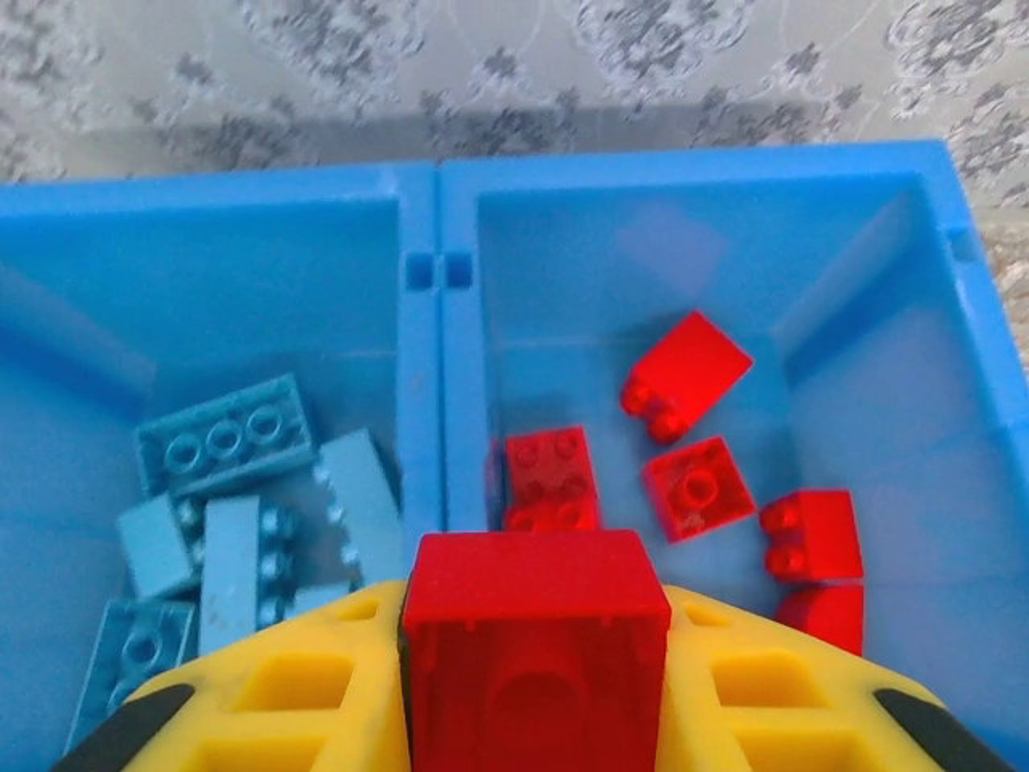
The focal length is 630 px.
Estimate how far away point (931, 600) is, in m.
0.188
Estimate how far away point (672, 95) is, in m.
0.254
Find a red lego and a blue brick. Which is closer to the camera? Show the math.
Red lego: pixel (537, 634), depth ≈ 6.9 cm
Blue brick: pixel (241, 438), depth ≈ 24.3 cm
Comparison: 6.9 < 24.3
Closer to the camera: red lego
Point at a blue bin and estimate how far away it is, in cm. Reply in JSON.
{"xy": [833, 258], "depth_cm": 22.2}
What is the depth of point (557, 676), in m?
0.068
